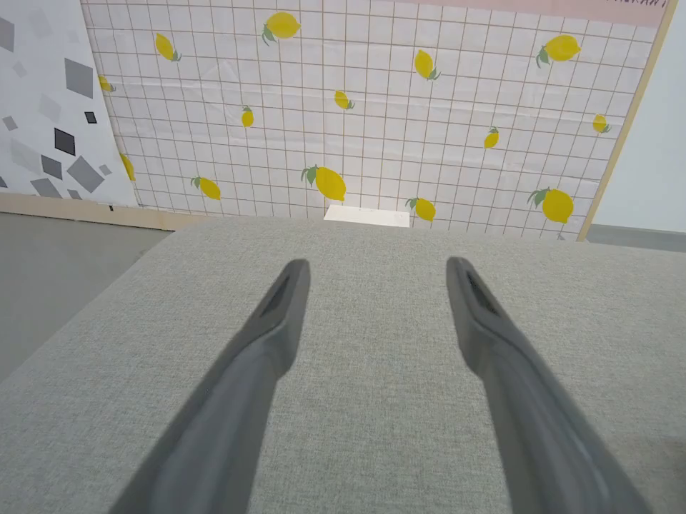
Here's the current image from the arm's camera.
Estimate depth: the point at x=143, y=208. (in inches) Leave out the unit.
40

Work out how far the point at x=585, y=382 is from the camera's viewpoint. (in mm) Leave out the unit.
225

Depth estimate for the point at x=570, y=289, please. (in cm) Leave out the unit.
31

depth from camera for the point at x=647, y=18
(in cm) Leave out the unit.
60

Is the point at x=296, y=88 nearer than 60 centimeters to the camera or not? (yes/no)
no

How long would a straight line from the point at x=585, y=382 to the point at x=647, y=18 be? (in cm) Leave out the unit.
78

